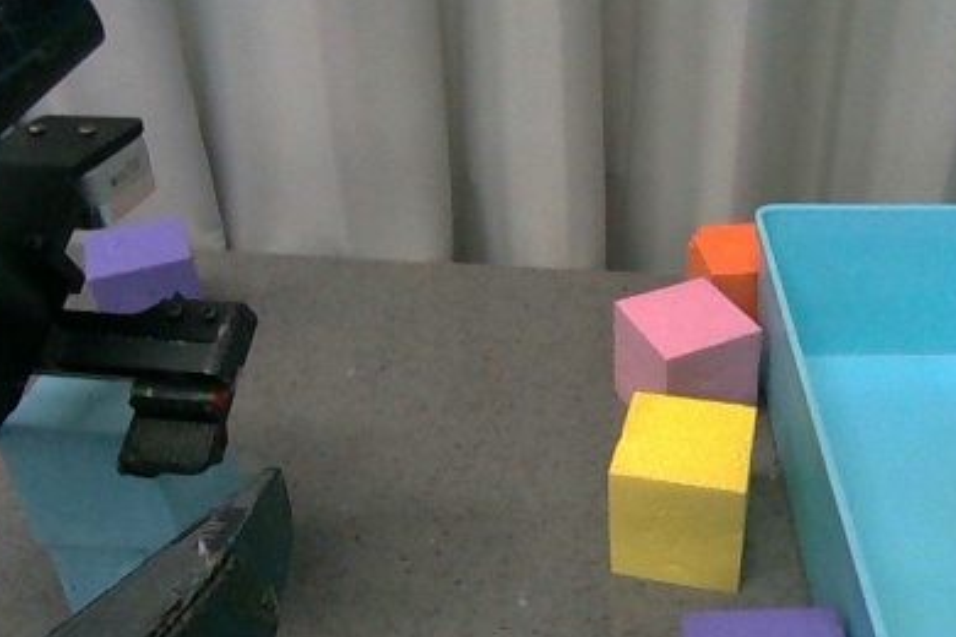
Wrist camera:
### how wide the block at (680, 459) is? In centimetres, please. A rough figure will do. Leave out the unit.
6

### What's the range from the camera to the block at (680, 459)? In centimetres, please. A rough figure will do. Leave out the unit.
43

